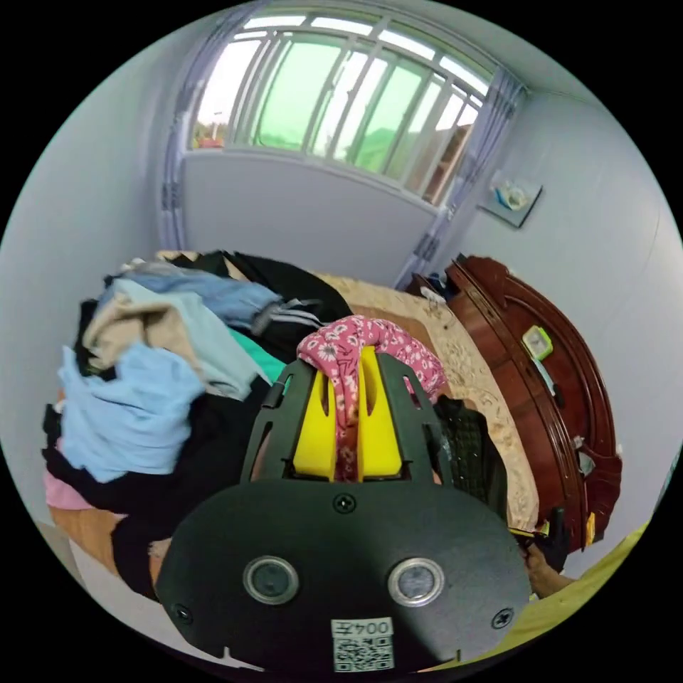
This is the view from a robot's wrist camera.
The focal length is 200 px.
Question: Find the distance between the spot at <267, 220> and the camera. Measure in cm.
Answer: ~142.3 centimetres.

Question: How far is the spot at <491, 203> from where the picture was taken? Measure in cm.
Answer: ~124.4 centimetres.

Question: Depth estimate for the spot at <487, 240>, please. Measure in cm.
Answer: ~135.8 centimetres.

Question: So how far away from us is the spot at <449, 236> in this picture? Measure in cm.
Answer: ~173.3 centimetres.

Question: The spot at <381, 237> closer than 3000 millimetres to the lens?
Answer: Yes.

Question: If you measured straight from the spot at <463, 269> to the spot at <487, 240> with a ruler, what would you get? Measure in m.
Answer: ~0.393 metres.

